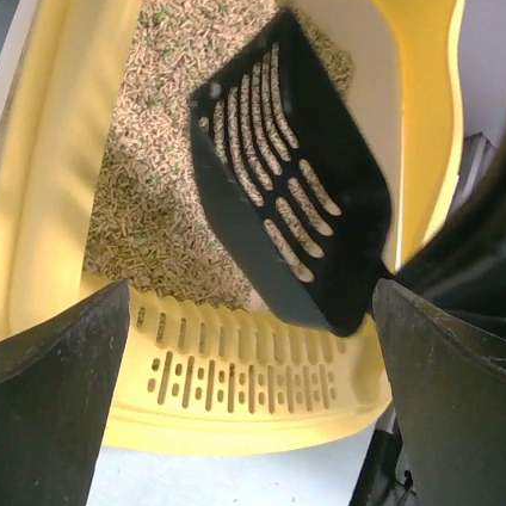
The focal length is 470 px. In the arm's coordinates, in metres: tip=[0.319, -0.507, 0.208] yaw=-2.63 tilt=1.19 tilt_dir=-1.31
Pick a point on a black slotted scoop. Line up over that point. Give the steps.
Black slotted scoop: pixel (292, 186)
Going straight down, the gripper lands at: (144, 302)
Error right in the image ≈ 0.044 m
Error up in the image ≈ 0.049 m
Image right, in the arm's axes = (cos(yaw), sin(yaw)) = (cos(-2.63), sin(-2.63)) = (-0.872, -0.490)
Image up, in the arm's axes = (-sin(yaw), cos(yaw)) = (0.490, -0.872)
Move = error right * image right + error up * image up = 0.044 * (-0.872, -0.490) + 0.049 * (0.490, -0.872) = (-0.014, -0.064) m
Target = tip + move = (0.319, -0.507) + (-0.014, -0.064) = (0.305, -0.571) m
Distance to move = sqrt((-0.014)^2 + (-0.064)^2) = 0.066 m
Already lined up (within 0.02 m)? 0.066 >= 0.02, so no
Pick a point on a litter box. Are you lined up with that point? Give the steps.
Litter box: pixel (218, 380)
Going straight down, the gripper lands at: (144, 302)
Error right in the image ≈ 0.041 m
Error up in the image ≈ -0.040 m
Image right, in the arm's axes = (cos(yaw), sin(yaw)) = (cos(-2.63), sin(-2.63)) = (-0.872, -0.490)
Image up, in the arm's axes = (-sin(yaw), cos(yaw)) = (0.490, -0.872)
Move = error right * image right + error up * image up = 0.041 * (-0.872, -0.490) + (-0.040) * (0.490, -0.872) = (-0.055, 0.015) m
Target = tip + move = (0.319, -0.507) + (-0.055, 0.015) = (0.264, -0.492) m
Distance to move = sqrt((-0.055)^2 + 0.015^2) = 0.057 m
Lined up (within 0.02 m)? 0.057 >= 0.02, so no
